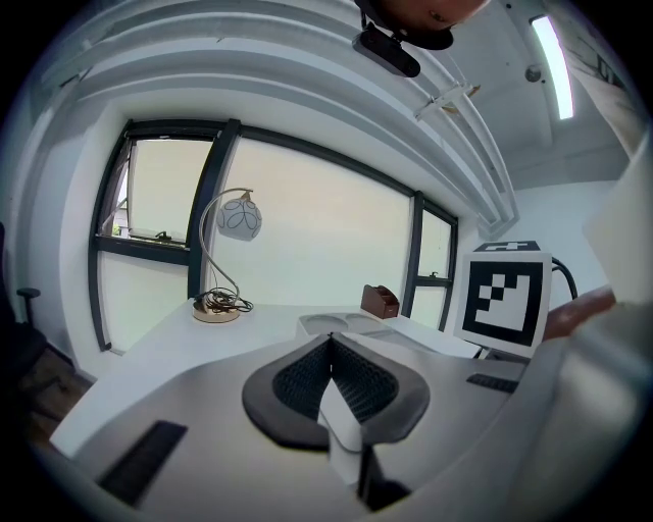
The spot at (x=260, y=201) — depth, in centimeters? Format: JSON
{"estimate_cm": 88.3}

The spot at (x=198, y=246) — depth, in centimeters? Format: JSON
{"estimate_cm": 68.6}

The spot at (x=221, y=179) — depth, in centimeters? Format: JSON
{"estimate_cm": 74.7}

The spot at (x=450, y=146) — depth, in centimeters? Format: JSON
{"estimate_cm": 85.0}

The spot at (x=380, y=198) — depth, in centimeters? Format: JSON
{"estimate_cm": 124.5}

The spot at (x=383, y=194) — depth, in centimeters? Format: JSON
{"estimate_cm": 126.0}

